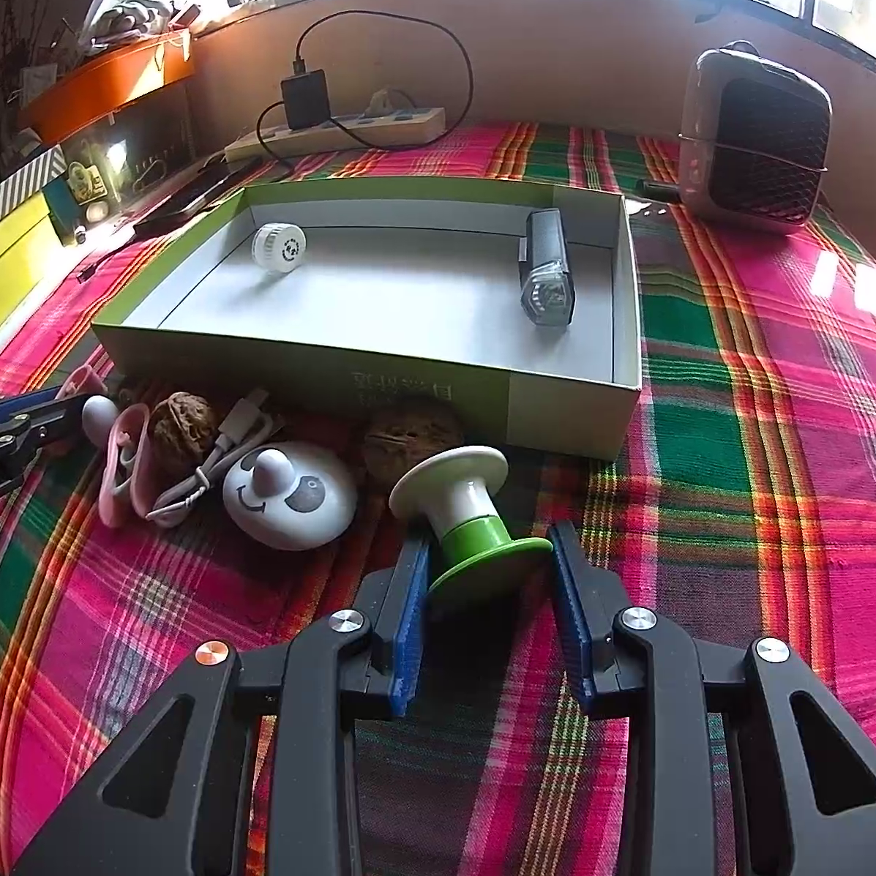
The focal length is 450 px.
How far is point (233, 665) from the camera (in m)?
0.062
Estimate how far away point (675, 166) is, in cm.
36.2
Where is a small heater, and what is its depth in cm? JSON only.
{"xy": [754, 137], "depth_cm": 21.2}
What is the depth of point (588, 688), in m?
0.067
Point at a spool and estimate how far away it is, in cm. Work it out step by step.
Location: (454, 487)
Endpoints: (440, 453), (498, 594)
Size in the image = sqrt((498 - 440)**2 + (594 - 453)**2) = 152 px
Actual size ~ 3.9 cm
Depth = focal length * actual size / size in the image = 450 * 3.9 / 152 = 11.5 cm
